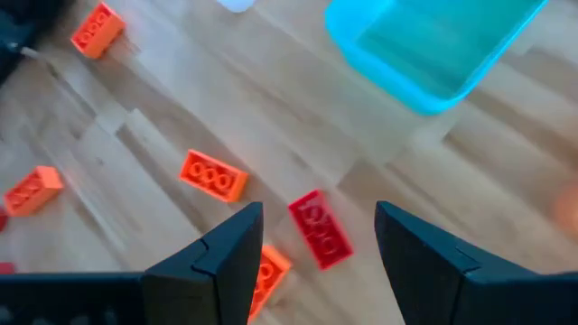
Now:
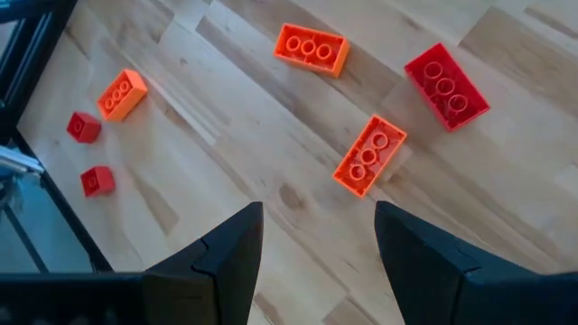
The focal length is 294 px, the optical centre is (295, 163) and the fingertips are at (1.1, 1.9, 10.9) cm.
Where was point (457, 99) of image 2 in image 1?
[328, 242]
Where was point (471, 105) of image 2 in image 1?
[339, 249]
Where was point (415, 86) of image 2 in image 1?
[296, 224]
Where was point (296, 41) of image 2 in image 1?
[200, 168]
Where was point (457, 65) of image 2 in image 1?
[330, 211]
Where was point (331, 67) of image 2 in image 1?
[228, 196]
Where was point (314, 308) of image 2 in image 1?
out of view
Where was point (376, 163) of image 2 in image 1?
[263, 290]
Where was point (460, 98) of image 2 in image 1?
[330, 241]
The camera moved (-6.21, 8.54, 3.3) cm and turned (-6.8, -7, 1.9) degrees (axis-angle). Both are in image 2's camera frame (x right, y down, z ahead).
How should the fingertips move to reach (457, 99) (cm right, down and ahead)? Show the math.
In image 1: (328, 242)
Lens distortion: small
With the camera's turn undone = (328, 242) rotated by (6.8, 7, -1.9) degrees = (366, 205)
Shift in y = 205 − 99 = 106 px
Pixels from centre = 205 − 163 = 42 px
Depth = (focal length × move down − pixels from centre × move ahead) ÷ shift = (294 × 8.54 − 42 × 3.3) ÷ 106 = (2510.76 − 138.6) ÷ 106 = 2372.16 ÷ 106 = 22.4 cm
Right of the camera ≈ 12.5 cm
Down from the camera ≈ -4.9 cm
Offset = (right, down, depth) − fingertips = (12.5, -4.9, 22.4) − (1.1, 1.9, 10.9) = (11.4, -6.8, 11.5) cm
Between the fingers? no
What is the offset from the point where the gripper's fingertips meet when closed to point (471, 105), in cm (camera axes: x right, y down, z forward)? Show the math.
In image 1: (339, 249)
Lens distortion: small
With the camera's turn undone = (339, 249) rotated by (6.8, 7, -1.9) degrees = (377, 212)
Shift in y = 212 − 105 = 107 px
Pixels from centre = 212 − 163 = 49 px
Depth = (focal length × move down − pixels from centre × move ahead) ÷ shift = (294 × 8.54 − 49 × 3.3) ÷ 107 = (2510.76 − 161.7) ÷ 107 = 2349.06 ÷ 107 = 22.0 cm
Right of the camera ≈ 13.4 cm
Down from the camera ≈ -4.4 cm
Offset = (right, down, depth) − fingertips = (13.4, -4.4, 22.0) − (1.1, 1.9, 10.9) = (12.3, -6.3, 11.1) cm
Between the fingers? no
